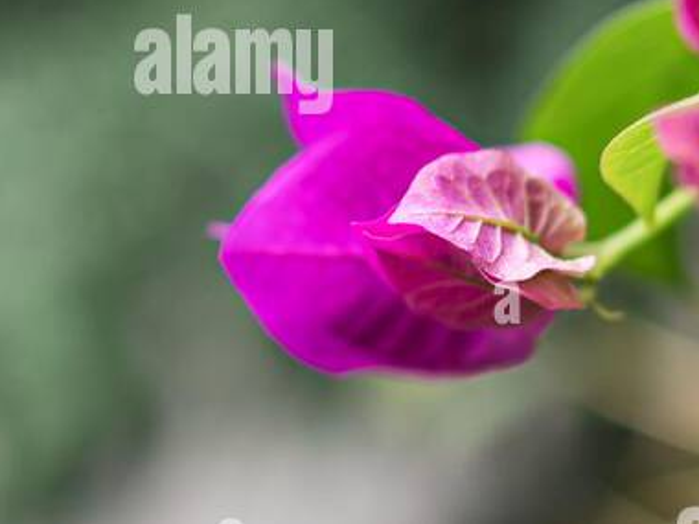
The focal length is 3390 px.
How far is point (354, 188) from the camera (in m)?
0.27
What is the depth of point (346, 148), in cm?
26.8
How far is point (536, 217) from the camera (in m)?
0.27
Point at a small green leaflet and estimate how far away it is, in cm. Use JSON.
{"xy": [613, 96], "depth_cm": 30.2}
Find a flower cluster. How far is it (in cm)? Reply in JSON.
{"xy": [514, 216], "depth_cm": 26.7}
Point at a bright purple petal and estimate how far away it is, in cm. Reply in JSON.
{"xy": [337, 260], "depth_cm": 27.0}
